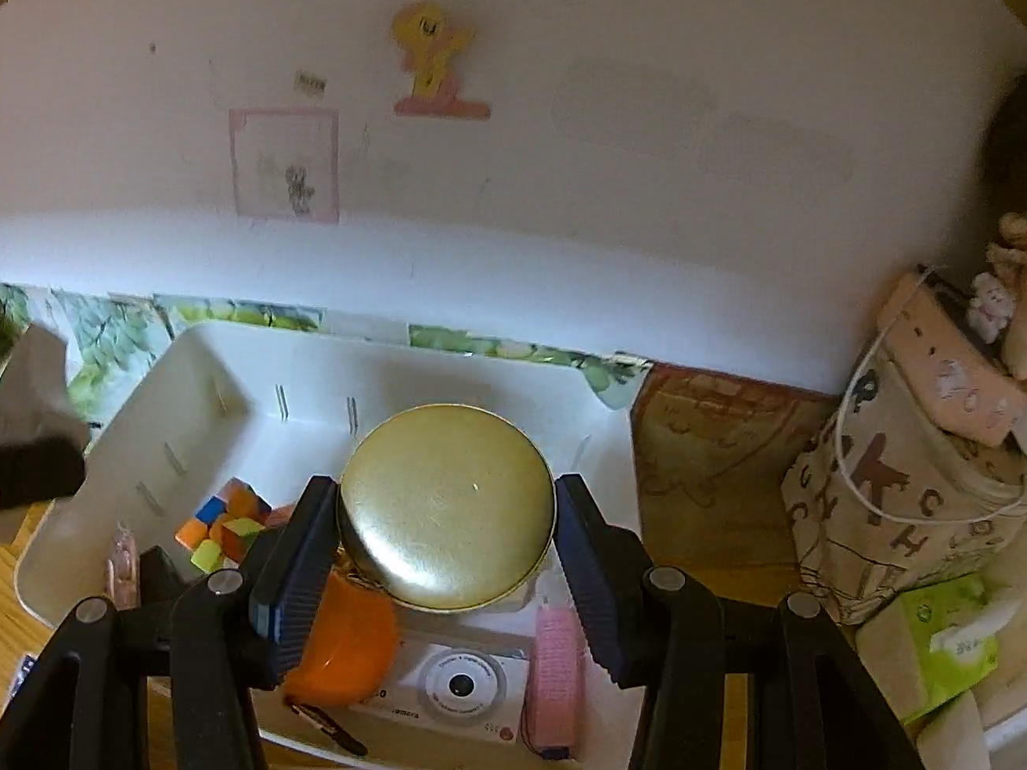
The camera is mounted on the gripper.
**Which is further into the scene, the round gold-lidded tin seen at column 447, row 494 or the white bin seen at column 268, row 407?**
Looking at the round gold-lidded tin seen at column 447, row 494 and the white bin seen at column 268, row 407, the one further back is the white bin.

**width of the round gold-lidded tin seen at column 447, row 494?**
The true width of the round gold-lidded tin seen at column 447, row 494 is 2.0 inches.

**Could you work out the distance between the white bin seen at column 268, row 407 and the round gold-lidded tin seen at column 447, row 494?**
The round gold-lidded tin seen at column 447, row 494 lies at a distance from the white bin seen at column 268, row 407 of about 11.7 inches.

